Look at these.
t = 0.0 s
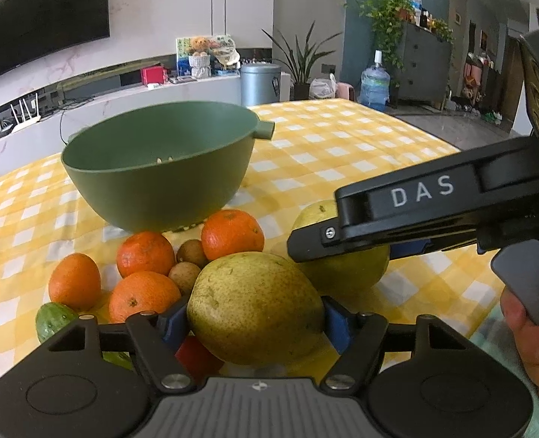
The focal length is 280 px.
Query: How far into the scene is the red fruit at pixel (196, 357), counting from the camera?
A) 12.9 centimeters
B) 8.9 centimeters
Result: A)
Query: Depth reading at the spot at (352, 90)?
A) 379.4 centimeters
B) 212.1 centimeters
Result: B)
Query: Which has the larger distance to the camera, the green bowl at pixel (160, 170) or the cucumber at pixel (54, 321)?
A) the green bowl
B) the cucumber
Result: A)
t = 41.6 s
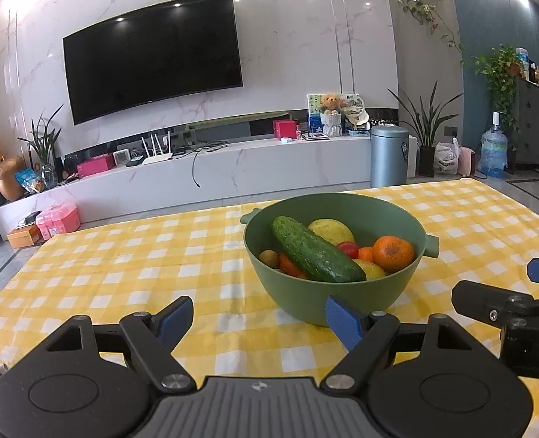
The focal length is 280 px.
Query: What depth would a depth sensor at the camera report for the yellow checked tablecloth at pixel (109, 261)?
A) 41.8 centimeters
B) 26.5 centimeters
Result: A)
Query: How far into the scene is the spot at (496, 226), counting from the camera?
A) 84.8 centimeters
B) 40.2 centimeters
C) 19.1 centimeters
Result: B)
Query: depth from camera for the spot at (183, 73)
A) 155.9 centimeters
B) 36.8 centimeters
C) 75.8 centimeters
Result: A)
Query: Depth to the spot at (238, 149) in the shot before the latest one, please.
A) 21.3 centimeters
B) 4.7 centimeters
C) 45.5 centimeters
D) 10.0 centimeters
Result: A)
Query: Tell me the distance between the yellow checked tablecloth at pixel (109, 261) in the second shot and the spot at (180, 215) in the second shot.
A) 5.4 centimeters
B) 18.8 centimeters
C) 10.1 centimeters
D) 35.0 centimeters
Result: B)
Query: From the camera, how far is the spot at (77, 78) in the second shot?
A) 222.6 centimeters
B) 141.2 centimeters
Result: B)
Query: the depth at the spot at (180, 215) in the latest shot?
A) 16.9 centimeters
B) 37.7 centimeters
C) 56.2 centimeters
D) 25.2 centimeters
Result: C)
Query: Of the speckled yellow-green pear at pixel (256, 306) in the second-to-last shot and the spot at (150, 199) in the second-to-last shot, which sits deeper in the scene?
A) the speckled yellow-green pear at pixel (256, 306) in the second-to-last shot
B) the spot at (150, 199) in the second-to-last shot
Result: B)
